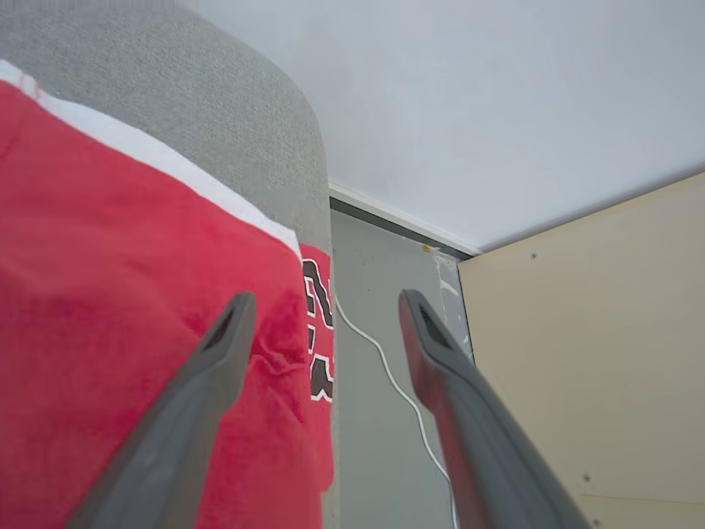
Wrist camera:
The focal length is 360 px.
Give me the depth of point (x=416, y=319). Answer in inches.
About 3.7in
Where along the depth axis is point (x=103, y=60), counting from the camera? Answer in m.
About 0.201m
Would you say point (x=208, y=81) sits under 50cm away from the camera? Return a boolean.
True
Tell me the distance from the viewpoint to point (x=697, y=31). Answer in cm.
About 46.0cm
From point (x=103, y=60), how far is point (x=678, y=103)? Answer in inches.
About 30.3in
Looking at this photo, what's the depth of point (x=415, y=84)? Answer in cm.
About 53.3cm
